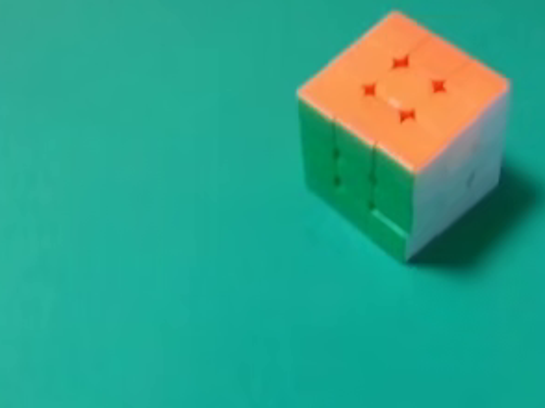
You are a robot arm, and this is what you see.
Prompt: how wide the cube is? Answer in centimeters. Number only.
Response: 8.0

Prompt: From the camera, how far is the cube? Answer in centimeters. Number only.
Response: 39.6

